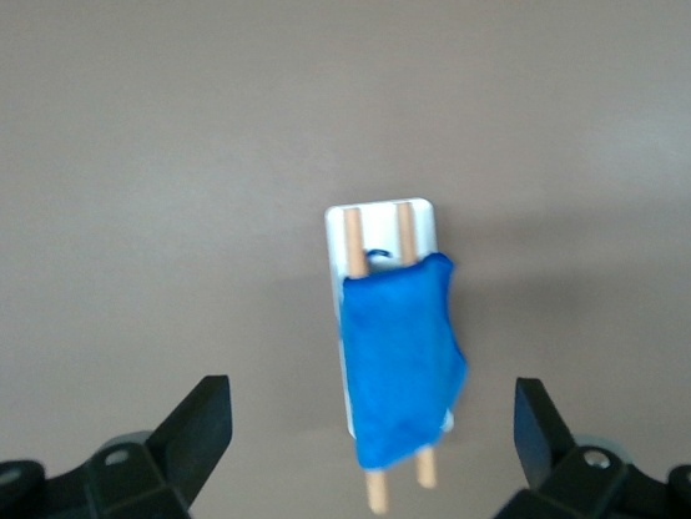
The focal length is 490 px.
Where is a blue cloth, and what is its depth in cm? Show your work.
Location: (403, 357)
Edges: (393, 270), (416, 450)
Size in pixels = sqrt((416 - 393)^2 + (450 - 270)^2) = 181 px
True size: about 14.8 cm
Distance = focal length * true size / size in pixels = 490 * 14.8 / 181 = 40.1 cm
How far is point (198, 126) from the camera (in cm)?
49.3
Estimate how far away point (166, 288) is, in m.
0.495
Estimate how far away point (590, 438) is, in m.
0.504
